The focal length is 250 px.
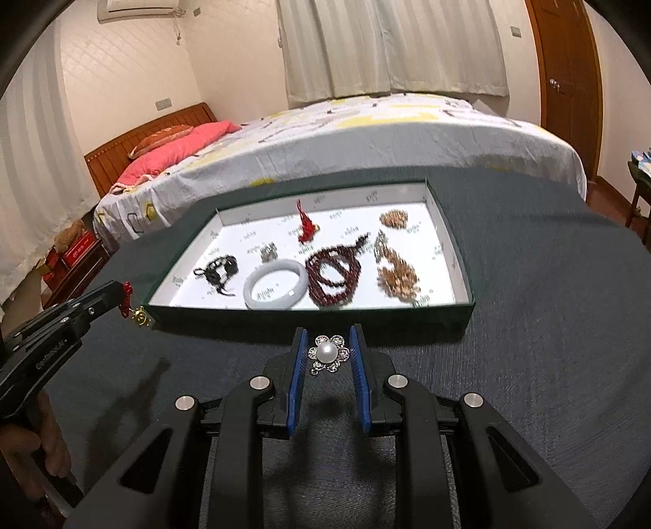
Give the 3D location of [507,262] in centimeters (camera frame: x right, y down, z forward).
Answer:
(18.1, -1.2, 20.7)

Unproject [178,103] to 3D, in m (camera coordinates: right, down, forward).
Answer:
(-1.302, -1.478, 1.487)

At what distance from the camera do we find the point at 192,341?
0.220 meters

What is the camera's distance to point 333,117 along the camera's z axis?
73.9 centimetres

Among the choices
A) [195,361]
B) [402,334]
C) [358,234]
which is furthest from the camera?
[358,234]

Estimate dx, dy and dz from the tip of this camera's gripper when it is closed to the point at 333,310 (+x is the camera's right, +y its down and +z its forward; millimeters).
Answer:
(2, -12, 37)

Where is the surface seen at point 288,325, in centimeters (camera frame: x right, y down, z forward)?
(-3.1, 4.0, 18.9)

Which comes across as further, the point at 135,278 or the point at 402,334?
the point at 135,278

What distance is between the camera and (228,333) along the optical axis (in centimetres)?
21.9

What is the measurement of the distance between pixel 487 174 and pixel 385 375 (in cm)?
46.6

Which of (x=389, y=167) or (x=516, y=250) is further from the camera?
(x=389, y=167)

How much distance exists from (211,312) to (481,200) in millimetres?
368

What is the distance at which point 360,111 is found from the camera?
75.3 centimetres

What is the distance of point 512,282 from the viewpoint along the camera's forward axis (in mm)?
187

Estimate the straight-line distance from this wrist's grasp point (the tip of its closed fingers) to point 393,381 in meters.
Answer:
0.057

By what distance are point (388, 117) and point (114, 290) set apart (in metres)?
0.639

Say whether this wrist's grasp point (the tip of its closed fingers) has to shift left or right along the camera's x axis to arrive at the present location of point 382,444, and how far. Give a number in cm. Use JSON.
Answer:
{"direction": "right", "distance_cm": 3.2}

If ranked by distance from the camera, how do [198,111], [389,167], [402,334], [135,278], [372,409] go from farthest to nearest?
[198,111], [389,167], [135,278], [402,334], [372,409]

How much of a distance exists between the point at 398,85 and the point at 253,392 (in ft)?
6.418

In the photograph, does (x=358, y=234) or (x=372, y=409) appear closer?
(x=372, y=409)

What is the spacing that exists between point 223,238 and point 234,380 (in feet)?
0.802

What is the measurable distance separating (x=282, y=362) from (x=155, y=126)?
2106 millimetres

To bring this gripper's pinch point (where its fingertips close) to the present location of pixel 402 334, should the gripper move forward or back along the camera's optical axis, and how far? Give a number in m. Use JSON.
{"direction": "forward", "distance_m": 0.051}

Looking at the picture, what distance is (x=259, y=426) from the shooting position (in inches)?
2.44

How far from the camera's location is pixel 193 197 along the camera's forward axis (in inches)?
27.02

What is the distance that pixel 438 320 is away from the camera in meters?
0.160

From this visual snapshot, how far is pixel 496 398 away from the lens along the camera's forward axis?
12.3cm
